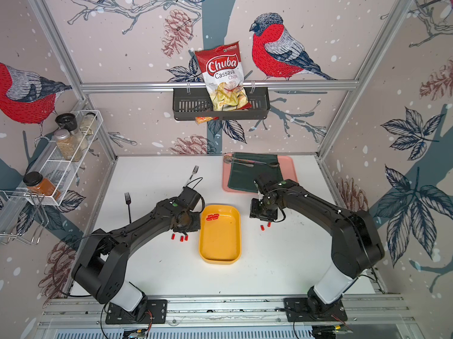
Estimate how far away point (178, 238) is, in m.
0.921
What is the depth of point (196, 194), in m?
0.723
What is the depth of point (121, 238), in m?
0.486
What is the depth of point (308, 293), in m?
0.691
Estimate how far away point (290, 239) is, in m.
0.921
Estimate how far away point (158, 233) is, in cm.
56.9
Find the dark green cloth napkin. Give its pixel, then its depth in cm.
(248, 179), 111.9 cm
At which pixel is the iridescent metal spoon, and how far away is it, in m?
(229, 160), 1.202 m
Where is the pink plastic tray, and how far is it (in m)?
(287, 164), 1.179 m
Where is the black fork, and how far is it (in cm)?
(127, 195), 105.1 cm
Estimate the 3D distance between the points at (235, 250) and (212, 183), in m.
0.359
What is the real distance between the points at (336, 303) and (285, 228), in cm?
31.7
